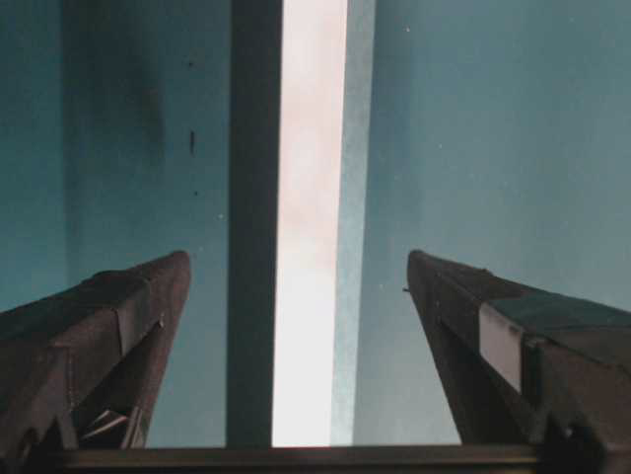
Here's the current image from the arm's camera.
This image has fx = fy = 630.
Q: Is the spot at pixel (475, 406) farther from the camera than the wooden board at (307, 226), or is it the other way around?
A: The wooden board at (307, 226) is more distant.
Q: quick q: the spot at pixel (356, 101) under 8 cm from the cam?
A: no
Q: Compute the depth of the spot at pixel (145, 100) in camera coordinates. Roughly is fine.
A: Depth: 19 cm.
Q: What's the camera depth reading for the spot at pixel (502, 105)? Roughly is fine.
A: Estimated at 19 cm.
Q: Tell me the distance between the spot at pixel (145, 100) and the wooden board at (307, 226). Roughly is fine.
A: Somewhere around 6 cm.
